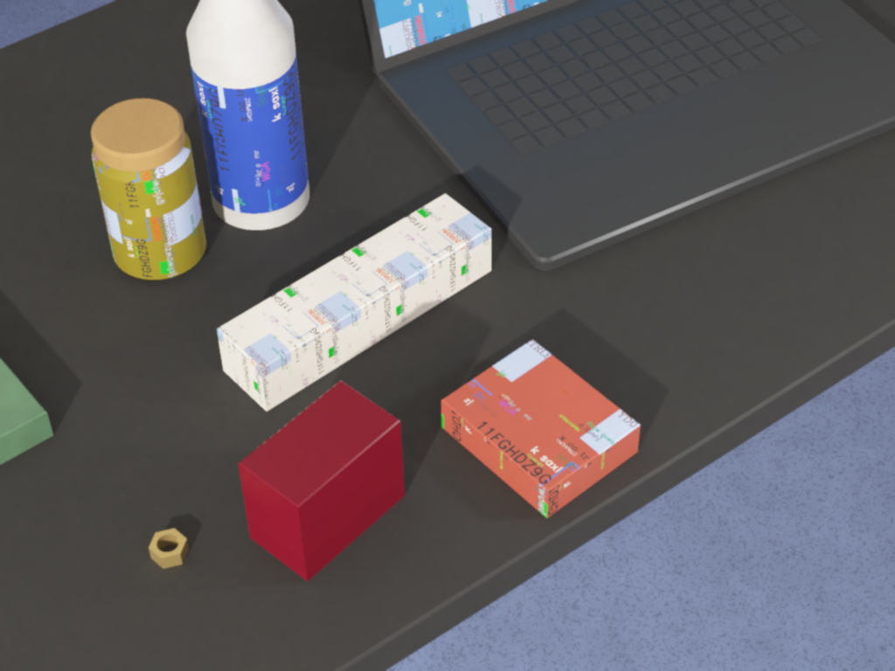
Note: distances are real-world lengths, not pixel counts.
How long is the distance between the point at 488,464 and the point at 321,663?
0.17 meters

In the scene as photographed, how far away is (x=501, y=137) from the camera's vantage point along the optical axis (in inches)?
49.25

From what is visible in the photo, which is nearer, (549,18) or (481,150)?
(481,150)

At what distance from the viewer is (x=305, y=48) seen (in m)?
1.34

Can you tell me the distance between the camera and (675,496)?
2.17 metres

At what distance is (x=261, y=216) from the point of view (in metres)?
1.20

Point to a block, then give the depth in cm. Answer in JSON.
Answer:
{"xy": [322, 479], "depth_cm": 96.6}

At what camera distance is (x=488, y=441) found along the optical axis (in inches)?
41.01

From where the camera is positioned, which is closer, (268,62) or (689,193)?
(268,62)

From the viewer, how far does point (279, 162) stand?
1.17 meters

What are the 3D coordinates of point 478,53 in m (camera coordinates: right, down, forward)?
(0.023, -0.212, 1.317)

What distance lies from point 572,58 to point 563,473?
0.41 metres

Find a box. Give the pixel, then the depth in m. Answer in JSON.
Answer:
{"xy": [540, 427], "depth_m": 1.046}

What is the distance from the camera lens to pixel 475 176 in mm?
1223

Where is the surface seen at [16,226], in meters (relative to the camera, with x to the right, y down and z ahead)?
(-0.298, -0.075, 1.213)

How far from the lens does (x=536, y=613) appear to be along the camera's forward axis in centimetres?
205.8

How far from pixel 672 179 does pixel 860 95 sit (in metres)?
0.17

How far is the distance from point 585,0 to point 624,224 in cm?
25.4

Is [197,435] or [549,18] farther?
[549,18]
